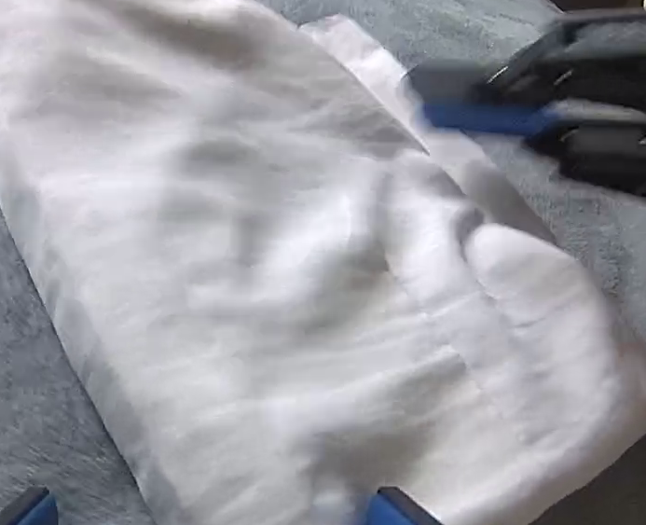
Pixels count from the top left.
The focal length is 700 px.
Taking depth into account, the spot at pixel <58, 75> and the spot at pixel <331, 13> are twenty-seven centimetres apart.
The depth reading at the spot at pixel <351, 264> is twenty-two centimetres.
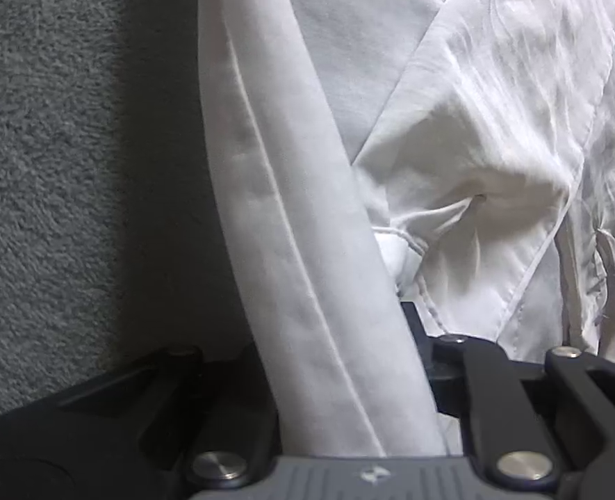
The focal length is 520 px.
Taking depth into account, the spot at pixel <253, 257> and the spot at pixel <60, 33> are six centimetres apart.
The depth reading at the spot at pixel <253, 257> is nine centimetres.
